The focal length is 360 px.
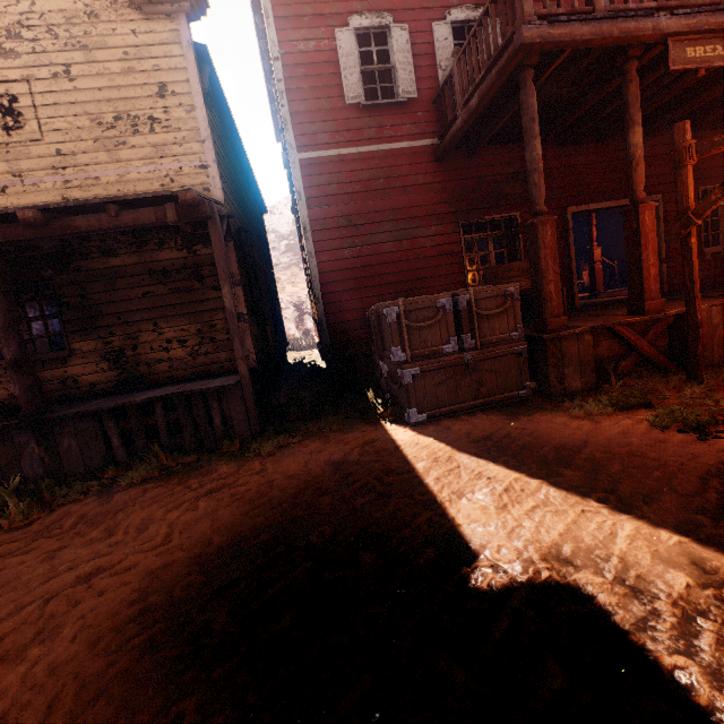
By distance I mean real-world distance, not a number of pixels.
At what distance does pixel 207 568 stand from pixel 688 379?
6.14 metres

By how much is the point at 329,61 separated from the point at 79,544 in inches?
346

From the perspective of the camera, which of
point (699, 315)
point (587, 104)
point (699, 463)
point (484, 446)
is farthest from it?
point (587, 104)

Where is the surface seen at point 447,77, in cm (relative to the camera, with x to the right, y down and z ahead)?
(158, -528, 671)

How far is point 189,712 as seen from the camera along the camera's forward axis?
1688 mm

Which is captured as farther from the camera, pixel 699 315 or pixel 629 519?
pixel 699 315

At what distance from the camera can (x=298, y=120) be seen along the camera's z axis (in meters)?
7.19

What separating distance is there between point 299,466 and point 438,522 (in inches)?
83.0

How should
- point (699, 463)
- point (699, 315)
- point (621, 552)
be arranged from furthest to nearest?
point (699, 315), point (699, 463), point (621, 552)

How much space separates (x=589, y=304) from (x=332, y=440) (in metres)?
8.35

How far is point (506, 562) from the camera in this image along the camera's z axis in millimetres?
2303

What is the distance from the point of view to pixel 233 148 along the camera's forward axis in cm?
1010

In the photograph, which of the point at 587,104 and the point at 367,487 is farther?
the point at 587,104

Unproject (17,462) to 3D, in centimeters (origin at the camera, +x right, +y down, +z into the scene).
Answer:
(-502, 146, 527)

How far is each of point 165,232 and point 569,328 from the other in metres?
7.32

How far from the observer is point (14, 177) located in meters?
6.53

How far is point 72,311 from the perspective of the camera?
688cm

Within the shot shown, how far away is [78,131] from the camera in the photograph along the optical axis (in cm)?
660

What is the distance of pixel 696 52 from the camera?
481 cm

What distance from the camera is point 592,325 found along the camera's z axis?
5.32 metres

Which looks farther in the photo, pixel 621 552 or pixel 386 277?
pixel 386 277

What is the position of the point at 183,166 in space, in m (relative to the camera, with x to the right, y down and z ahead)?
(-3.39, -3.71, 6.88)

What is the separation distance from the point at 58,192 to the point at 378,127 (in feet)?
20.4
